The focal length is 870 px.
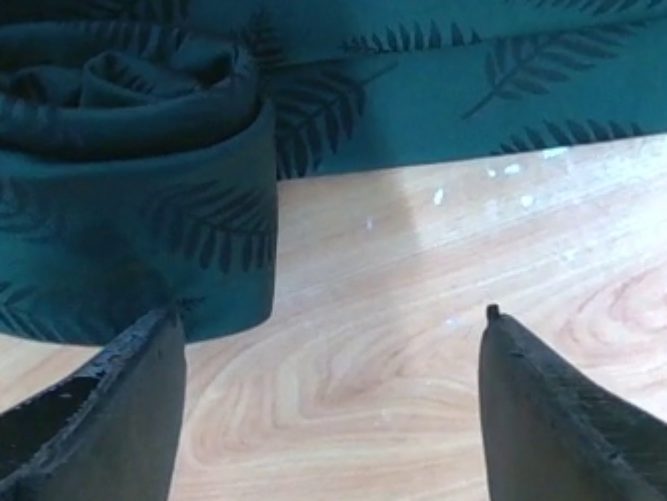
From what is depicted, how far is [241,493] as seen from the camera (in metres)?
0.205

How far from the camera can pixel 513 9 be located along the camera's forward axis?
5.84 inches

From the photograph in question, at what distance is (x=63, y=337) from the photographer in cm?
14.7

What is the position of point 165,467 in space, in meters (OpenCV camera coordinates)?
(-0.025, 0.032, 0.130)

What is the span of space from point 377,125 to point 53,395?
0.084 meters

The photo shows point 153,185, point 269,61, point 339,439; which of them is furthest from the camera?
point 339,439

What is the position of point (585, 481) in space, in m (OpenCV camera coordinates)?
(0.025, 0.023, 0.087)

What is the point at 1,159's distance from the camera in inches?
4.76

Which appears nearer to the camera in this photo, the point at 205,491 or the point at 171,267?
the point at 171,267

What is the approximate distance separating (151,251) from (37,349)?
0.064 metres

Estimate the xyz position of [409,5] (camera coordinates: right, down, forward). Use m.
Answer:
(0.013, -0.042, 0.148)

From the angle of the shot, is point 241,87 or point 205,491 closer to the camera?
point 241,87

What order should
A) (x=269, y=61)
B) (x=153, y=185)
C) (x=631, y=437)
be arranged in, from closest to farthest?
1. (x=631, y=437)
2. (x=153, y=185)
3. (x=269, y=61)

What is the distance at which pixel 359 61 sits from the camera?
0.519 ft

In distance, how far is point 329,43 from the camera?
152mm

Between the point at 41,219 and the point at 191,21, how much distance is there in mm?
45

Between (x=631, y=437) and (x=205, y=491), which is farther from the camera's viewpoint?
(x=205, y=491)

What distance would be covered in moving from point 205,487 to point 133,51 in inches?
4.17

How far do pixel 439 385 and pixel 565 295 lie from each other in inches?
1.35

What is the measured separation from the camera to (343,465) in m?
0.203

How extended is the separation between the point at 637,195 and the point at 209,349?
96mm

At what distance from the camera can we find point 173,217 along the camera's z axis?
134 millimetres

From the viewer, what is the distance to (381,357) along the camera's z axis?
190 millimetres
